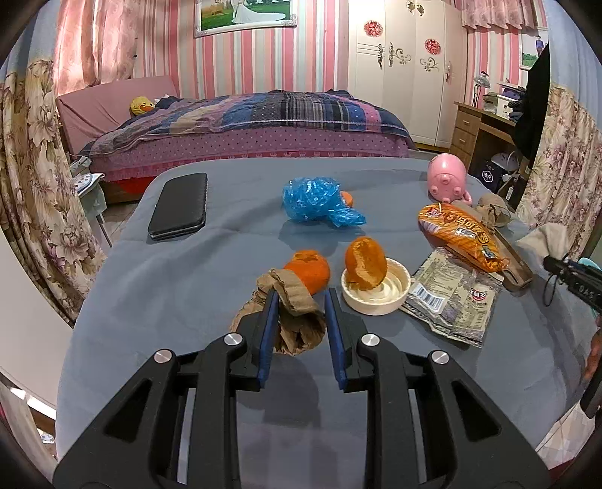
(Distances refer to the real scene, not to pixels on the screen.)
I'm wondering how far the spot at pixel <450, 311> is from the spot at pixel <335, 43>.

About 10.8ft.

I'm wondering how far the spot at pixel <479, 216> is from the spot at pixel <267, 285>.

About 0.9ft.

I'm wondering how far the spot at pixel <402, 91> is from the spot at pixel <323, 86>.

About 3.4ft.

0.3ft: is the spot at pixel <450, 311> farther than that from the camera? (Y/N)

Y.

